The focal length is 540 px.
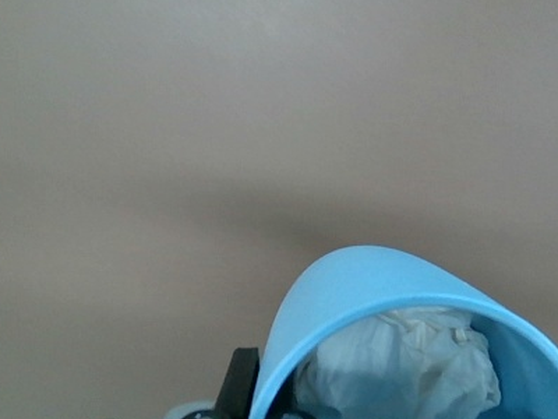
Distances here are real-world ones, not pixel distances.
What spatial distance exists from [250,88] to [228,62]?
0.027 m

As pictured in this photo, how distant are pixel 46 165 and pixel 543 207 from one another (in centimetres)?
40.8

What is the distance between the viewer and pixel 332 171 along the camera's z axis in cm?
43.7

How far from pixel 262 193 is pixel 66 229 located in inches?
6.49

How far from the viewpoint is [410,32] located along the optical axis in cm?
41.1

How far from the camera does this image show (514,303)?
18.13 inches

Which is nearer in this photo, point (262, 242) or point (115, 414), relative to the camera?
point (262, 242)

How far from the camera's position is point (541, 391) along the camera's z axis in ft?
0.478

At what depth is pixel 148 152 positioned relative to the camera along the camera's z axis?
1.429 ft

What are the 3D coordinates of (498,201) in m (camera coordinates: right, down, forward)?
(0.182, -0.007, 0.441)

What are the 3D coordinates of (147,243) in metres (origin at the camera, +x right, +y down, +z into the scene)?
(-0.108, 0.028, 0.453)

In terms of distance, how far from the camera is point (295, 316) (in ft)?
0.497

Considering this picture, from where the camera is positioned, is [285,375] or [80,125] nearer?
[285,375]

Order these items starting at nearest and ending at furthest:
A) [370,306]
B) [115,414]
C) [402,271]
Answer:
[370,306], [402,271], [115,414]

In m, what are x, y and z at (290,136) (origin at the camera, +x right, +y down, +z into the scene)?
(0.010, -0.059, 0.431)

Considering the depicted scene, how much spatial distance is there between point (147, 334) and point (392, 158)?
0.255 meters

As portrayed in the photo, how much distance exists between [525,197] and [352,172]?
0.478 ft

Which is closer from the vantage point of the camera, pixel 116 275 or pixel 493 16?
pixel 493 16

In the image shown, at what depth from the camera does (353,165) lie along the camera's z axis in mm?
436

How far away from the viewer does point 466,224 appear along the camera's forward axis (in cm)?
44.5

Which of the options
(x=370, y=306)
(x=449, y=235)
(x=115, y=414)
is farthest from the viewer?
(x=115, y=414)

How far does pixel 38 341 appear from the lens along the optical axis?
474 mm

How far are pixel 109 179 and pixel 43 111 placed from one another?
2.90 inches
